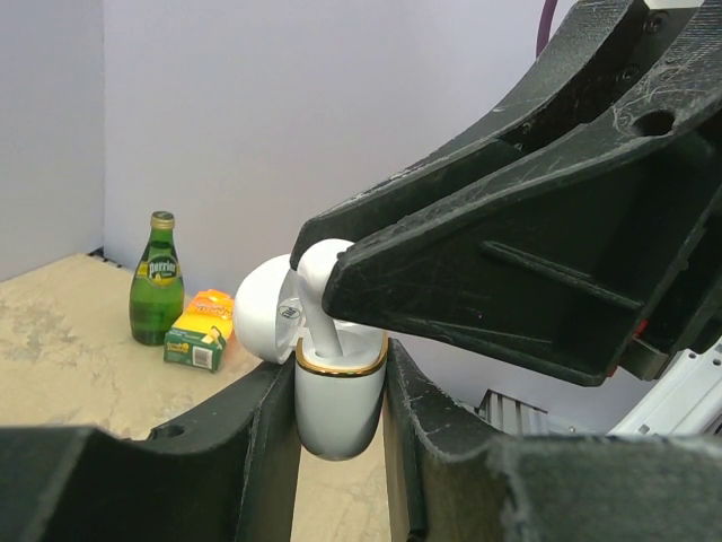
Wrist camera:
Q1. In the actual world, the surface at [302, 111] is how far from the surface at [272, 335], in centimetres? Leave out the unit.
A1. 57.3

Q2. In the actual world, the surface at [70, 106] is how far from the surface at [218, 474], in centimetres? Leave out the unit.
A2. 76.9

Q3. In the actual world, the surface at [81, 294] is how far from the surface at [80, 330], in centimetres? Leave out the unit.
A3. 9.2

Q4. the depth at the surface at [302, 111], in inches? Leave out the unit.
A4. 24.2

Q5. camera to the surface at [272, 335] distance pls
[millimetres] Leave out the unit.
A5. 100

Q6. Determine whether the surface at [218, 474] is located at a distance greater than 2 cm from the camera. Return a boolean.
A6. true

